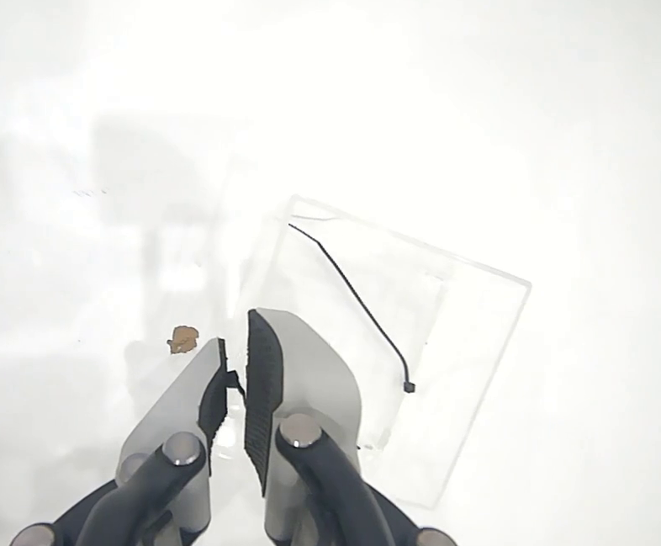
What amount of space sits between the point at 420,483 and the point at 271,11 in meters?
0.232

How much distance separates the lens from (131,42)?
15.6cm

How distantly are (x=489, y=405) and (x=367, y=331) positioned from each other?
0.081 metres

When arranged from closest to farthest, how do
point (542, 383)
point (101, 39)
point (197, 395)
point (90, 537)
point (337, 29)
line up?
point (90, 537) < point (197, 395) < point (101, 39) < point (337, 29) < point (542, 383)

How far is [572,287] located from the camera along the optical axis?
23.2cm

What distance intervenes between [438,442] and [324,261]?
0.367ft

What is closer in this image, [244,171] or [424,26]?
[244,171]

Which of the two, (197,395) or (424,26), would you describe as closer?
(197,395)

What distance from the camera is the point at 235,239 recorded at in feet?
0.574

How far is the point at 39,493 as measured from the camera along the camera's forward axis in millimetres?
153

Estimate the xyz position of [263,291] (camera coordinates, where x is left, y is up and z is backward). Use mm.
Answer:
(31, -8, -181)

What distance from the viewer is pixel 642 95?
23.7 cm

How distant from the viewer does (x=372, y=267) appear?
19.6cm

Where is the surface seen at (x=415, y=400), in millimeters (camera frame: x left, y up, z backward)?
(-40, -63, -209)

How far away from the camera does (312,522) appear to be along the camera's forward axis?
7.1 centimetres

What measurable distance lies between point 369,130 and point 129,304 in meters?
0.130

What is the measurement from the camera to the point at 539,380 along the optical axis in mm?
231
